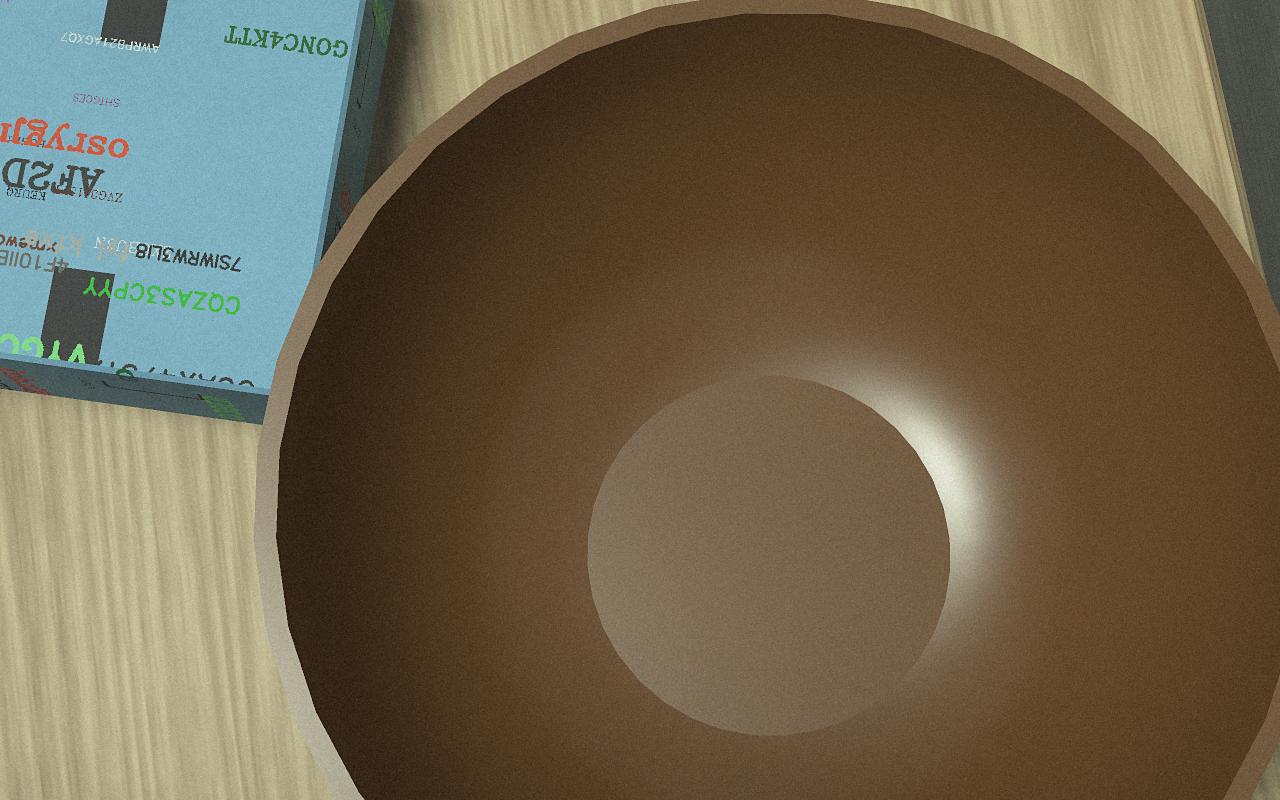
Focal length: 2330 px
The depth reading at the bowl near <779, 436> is three hundred sixty-eight millimetres.
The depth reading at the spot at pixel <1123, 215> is three hundred thirty-four millimetres.
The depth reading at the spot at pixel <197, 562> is three hundred sixty-eight millimetres.
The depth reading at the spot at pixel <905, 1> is three hundred eighty-seven millimetres.
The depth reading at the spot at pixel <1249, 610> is three hundred twenty-two millimetres.
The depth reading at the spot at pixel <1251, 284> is three hundred eighteen millimetres.
